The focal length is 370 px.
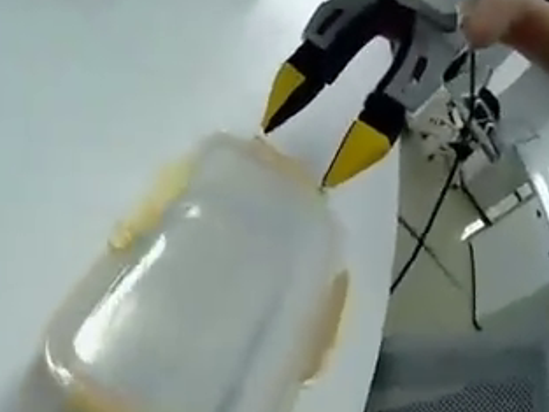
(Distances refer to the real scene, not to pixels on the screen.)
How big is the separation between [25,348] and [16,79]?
221mm

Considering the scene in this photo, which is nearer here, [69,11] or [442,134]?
[69,11]

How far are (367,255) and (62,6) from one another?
429 millimetres

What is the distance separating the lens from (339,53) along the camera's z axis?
9.29 inches

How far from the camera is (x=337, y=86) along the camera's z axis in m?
0.57

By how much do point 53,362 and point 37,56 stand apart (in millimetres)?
267

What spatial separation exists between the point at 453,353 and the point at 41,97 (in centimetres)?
40.5

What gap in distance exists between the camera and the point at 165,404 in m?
0.18

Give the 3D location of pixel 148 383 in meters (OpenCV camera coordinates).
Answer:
(-0.068, 0.099, 0.183)

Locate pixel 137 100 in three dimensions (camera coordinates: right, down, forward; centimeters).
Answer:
(-11.4, -9.5, 30.3)

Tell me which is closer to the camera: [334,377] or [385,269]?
[334,377]

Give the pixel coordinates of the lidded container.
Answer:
(202,298)

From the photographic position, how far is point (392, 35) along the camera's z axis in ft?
0.76

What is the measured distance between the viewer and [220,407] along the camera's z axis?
0.20 m

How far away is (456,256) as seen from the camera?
2.41m

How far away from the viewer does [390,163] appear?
0.53 meters

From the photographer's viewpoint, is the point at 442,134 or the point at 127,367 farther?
the point at 442,134

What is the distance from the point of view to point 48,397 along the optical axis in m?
0.15
